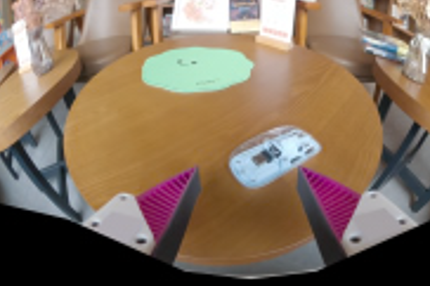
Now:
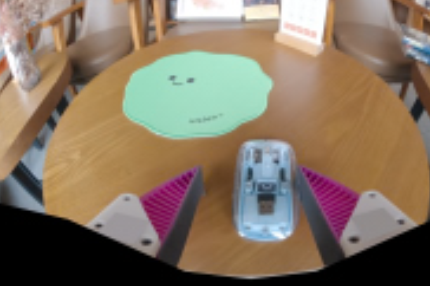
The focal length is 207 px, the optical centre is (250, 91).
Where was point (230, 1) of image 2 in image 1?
[218, 16]
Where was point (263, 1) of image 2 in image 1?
[246, 16]
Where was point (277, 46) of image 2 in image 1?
[257, 45]
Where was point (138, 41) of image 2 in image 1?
[137, 46]
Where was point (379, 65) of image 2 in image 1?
[346, 65]
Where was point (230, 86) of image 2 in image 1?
[223, 66]
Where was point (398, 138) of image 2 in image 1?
[349, 96]
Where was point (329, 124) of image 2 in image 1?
[294, 86]
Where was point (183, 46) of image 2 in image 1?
[184, 44]
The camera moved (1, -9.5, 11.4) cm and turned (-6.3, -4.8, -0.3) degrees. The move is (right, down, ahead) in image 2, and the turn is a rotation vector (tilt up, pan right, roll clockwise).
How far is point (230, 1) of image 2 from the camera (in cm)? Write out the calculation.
Same point in image 1: (218, 16)
Lens distortion: too large to triangulate
Estimated depth ≈ 86.5 cm
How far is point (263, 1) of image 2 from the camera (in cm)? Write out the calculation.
Same point in image 1: (246, 16)
Lens distortion: too large to triangulate
Estimated depth ≈ 85.8 cm
